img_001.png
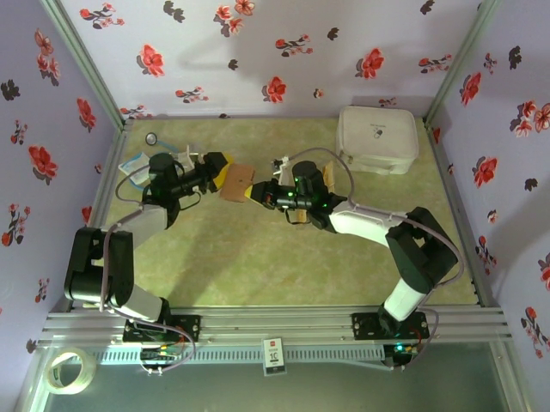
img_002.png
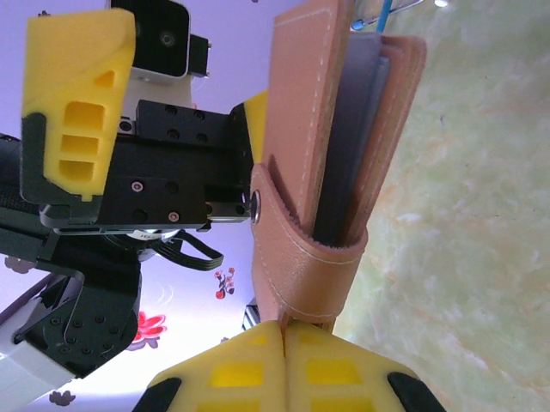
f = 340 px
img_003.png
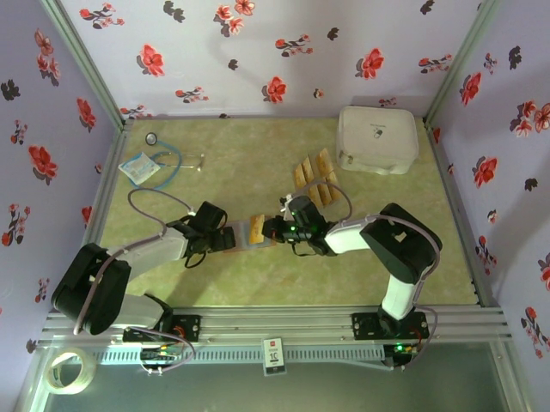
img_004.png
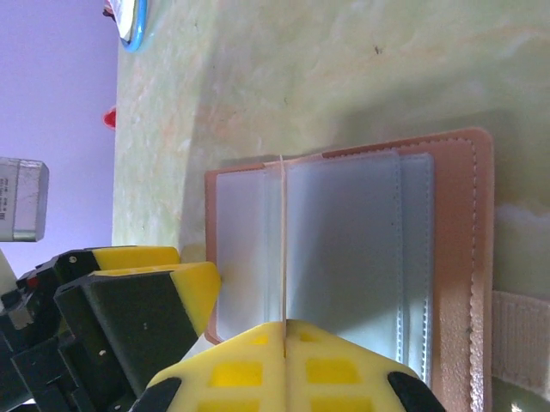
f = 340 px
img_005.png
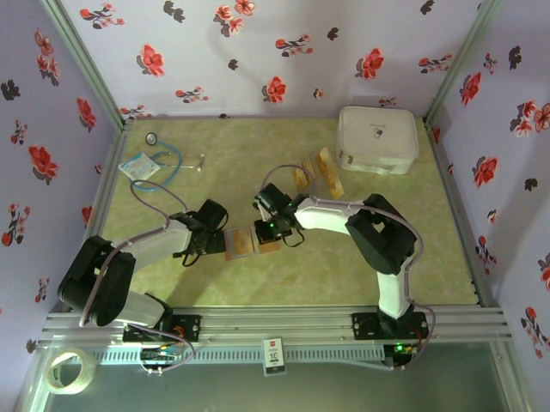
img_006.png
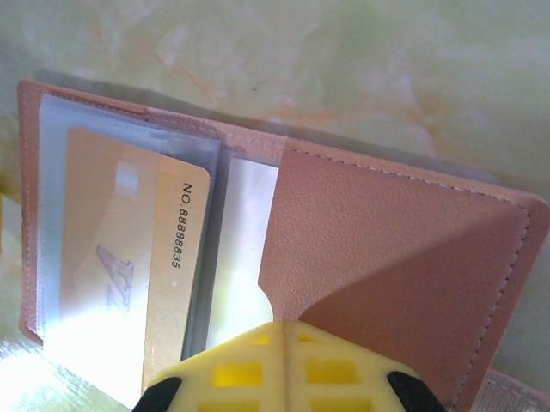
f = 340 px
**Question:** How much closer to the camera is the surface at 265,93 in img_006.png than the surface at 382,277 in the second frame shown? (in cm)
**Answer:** 24.0 cm.

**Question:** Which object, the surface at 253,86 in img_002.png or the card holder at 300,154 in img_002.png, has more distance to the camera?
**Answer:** The surface at 253,86 in img_002.png.

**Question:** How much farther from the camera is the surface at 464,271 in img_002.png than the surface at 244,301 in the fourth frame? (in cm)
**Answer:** 6.5 cm.

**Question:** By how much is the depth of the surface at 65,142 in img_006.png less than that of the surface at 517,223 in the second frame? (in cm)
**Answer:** 10.7 cm.

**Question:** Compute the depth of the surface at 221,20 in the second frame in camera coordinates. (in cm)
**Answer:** 57.2 cm.

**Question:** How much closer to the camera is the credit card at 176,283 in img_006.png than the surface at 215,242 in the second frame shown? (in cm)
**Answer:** 54.9 cm.

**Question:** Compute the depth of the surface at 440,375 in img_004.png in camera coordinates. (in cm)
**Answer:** 9.3 cm.

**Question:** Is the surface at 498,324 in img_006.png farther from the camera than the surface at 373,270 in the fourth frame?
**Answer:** No.

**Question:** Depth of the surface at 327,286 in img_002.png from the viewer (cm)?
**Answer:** 7.5 cm.

